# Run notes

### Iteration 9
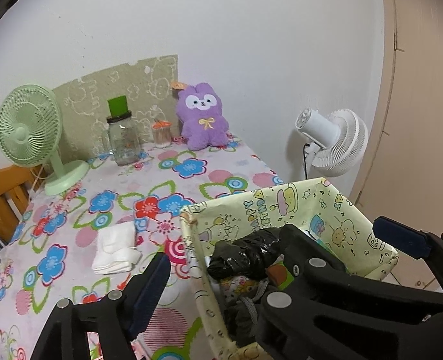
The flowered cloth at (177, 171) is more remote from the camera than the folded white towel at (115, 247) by two hundred thirteen millimetres.

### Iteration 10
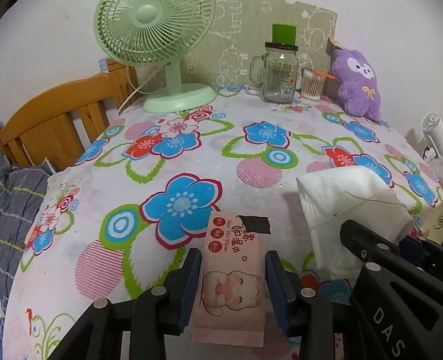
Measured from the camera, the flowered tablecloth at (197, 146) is two hundred seventy-six millimetres away.
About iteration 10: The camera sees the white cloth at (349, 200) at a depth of one hundred ten millimetres.
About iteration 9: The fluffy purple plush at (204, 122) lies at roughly five hundred thirty-two millimetres from the camera.
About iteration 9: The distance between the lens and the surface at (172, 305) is two hundred one millimetres.
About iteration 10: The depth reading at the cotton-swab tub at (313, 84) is four hundred twenty-four millimetres.
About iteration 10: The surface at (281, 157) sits two hundred forty-nine millimetres from the camera.
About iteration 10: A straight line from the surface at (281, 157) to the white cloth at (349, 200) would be one hundred forty-five millimetres long.
